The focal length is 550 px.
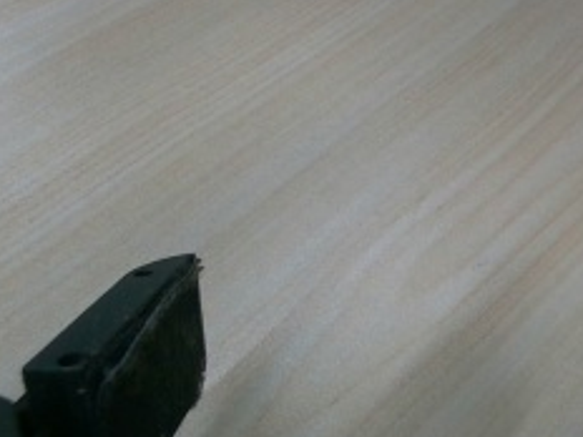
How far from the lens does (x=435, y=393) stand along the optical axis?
0.114 meters

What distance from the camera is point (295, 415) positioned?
0.114m

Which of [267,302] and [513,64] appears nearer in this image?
[267,302]

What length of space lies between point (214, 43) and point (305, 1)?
0.034m

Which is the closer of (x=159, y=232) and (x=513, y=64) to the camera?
(x=159, y=232)

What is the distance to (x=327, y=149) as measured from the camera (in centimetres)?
15.0

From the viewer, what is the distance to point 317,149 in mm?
151

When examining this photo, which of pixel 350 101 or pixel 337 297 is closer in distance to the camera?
pixel 337 297

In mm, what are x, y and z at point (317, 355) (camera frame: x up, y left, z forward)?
(-30, -6, 120)

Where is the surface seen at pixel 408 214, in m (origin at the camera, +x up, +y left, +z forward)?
(0.001, -0.030, 0.138)

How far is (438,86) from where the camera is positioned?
0.161m

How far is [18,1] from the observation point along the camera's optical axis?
18.6cm

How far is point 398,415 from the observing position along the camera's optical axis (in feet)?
0.369

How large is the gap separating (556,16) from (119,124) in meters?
0.143

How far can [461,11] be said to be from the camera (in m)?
0.178

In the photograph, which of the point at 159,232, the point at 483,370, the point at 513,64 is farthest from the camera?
the point at 513,64

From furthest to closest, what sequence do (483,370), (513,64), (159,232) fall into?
1. (513,64)
2. (159,232)
3. (483,370)

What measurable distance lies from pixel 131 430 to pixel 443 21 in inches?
6.12

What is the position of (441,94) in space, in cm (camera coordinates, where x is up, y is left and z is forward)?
(3.7, -4.5, 15.9)

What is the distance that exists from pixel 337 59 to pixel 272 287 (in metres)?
0.078

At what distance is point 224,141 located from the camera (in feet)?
0.503

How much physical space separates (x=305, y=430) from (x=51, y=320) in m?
0.062

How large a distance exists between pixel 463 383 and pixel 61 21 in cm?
15.9
